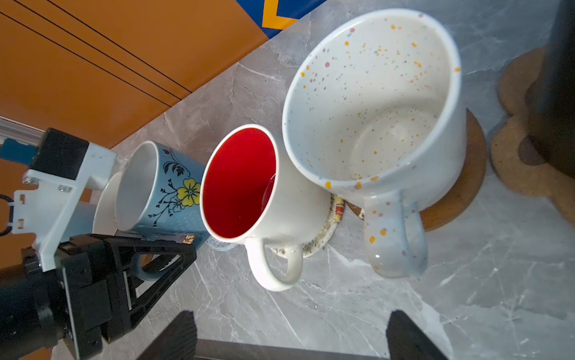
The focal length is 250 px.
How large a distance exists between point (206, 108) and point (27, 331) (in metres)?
0.330

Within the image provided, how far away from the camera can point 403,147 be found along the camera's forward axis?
0.189 meters

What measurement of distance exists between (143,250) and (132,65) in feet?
1.220

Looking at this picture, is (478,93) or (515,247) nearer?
(515,247)

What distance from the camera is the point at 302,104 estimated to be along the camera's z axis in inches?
6.24

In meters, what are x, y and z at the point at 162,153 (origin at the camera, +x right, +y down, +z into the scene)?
(-0.113, -0.022, 0.233)

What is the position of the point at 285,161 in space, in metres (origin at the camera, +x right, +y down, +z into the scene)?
(-0.001, -0.012, 0.174)

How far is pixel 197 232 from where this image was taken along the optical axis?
295 mm

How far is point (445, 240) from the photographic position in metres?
0.174

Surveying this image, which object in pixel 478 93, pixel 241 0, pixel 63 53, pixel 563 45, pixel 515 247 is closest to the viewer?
pixel 563 45

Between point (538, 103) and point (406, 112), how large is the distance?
7.5 centimetres

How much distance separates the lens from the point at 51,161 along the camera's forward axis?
0.187 meters

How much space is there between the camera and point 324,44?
146 millimetres

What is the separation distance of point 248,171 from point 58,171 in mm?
140

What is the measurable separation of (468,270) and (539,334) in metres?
0.042

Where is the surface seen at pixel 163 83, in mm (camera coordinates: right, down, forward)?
(-236, -172, 489)

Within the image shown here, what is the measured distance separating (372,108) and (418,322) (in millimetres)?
149

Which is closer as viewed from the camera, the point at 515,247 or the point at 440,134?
the point at 440,134

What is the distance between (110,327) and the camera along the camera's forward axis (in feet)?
0.601

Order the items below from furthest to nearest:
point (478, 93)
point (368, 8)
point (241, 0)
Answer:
1. point (241, 0)
2. point (368, 8)
3. point (478, 93)

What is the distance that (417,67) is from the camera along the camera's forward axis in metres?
0.144

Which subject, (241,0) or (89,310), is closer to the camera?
(89,310)

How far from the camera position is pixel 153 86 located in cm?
49.4
